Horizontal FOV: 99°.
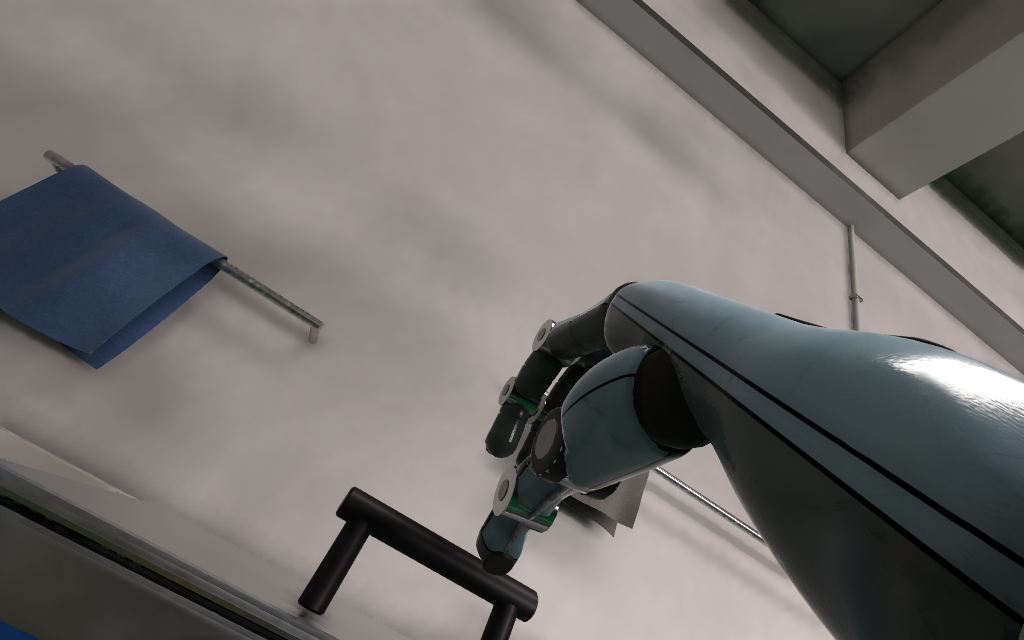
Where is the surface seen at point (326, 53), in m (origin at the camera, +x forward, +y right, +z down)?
(1.025, -0.430, -0.617)

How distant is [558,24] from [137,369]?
5.215 feet

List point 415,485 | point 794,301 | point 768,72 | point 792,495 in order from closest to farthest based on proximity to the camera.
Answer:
point 792,495
point 415,485
point 794,301
point 768,72

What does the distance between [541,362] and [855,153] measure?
2.81 metres

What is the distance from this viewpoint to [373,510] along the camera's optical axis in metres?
0.20

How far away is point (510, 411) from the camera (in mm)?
208

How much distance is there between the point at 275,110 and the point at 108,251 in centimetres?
46.4

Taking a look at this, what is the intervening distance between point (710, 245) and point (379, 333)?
1.07 meters

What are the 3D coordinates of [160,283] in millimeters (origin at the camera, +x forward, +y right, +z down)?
(605, -481, -50)

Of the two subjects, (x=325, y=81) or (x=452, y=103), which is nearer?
(x=325, y=81)

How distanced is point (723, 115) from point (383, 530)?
6.620ft

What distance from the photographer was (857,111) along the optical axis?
7.846 ft

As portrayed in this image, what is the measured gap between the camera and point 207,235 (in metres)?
0.74

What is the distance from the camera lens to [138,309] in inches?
22.79

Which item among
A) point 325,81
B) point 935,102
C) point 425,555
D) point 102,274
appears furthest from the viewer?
point 935,102

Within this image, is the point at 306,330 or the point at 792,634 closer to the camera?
the point at 306,330

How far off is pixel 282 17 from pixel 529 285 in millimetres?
835

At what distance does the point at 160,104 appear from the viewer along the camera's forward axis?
0.80m

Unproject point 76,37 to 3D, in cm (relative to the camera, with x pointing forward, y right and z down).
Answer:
(78.7, -77.4, -50.2)

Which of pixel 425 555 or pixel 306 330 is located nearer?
pixel 425 555

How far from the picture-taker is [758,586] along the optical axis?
93.1 cm

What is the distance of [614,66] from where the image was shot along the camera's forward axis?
159.0 centimetres

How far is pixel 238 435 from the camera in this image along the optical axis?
25.45 inches
